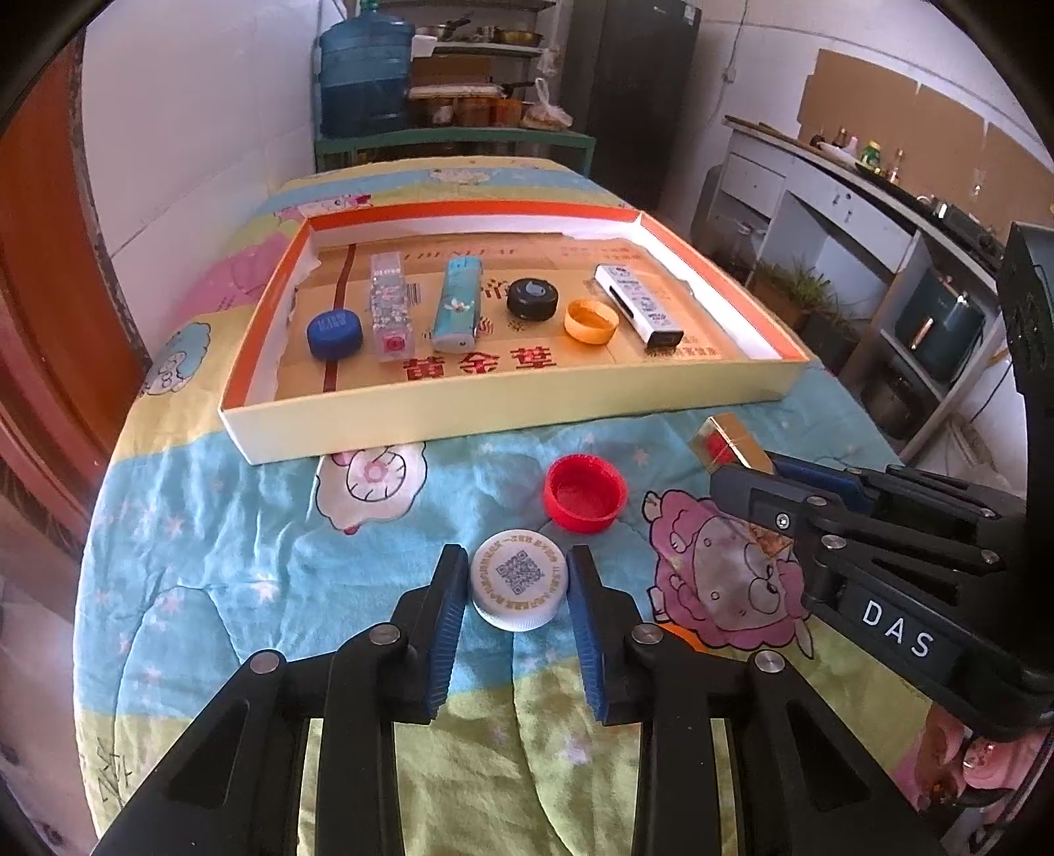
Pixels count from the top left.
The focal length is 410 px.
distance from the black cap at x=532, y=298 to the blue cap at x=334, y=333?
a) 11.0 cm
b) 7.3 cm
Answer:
a
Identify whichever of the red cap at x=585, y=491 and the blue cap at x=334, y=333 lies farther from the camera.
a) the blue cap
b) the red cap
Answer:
a
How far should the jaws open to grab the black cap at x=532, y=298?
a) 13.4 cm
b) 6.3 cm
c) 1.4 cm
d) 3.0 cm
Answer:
d
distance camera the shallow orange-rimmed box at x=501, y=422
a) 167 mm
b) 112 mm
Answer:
a
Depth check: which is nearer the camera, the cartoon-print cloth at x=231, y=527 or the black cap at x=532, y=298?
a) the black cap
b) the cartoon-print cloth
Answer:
b
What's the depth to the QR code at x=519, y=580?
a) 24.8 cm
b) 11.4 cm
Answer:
b
